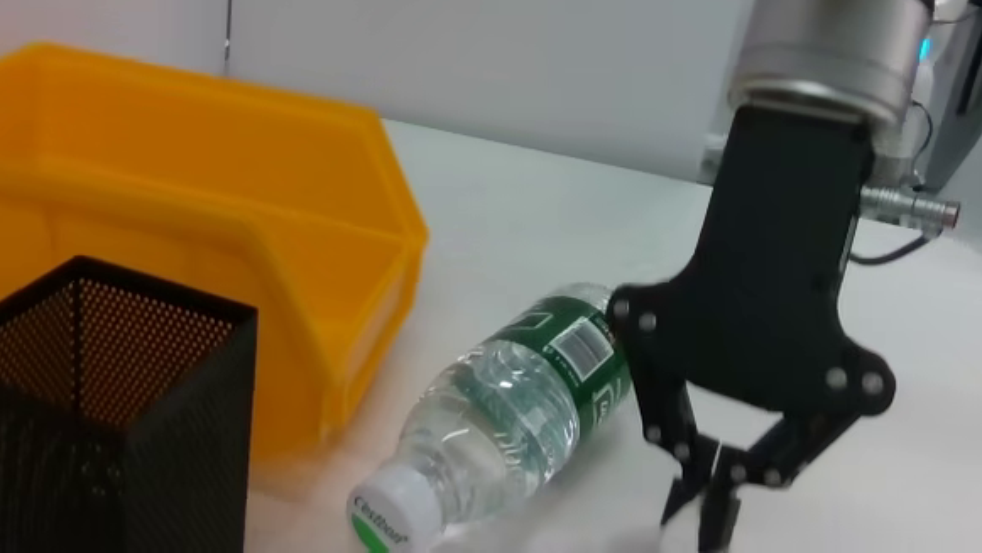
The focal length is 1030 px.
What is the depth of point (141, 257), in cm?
39.1
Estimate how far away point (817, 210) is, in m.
0.310
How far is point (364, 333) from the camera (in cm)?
43.1
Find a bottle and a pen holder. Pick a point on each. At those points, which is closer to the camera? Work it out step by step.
Bottle: at (504, 418), depth ≈ 39.4 cm
Pen holder: at (81, 418), depth ≈ 27.4 cm
Compare the depths: 27.4 < 39.4
Closer: pen holder
